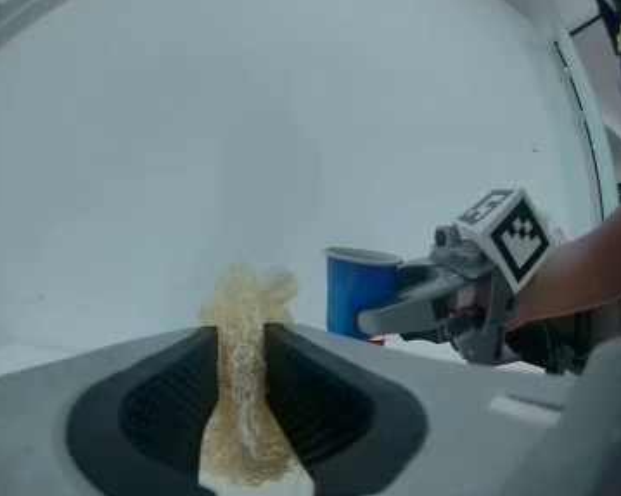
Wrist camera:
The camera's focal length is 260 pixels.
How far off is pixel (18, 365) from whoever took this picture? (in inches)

13.2

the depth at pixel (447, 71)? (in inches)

34.5

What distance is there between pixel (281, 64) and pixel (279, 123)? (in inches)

7.7

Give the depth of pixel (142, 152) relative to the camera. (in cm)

52.0

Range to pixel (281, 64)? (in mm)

638

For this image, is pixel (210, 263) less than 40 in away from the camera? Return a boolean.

true

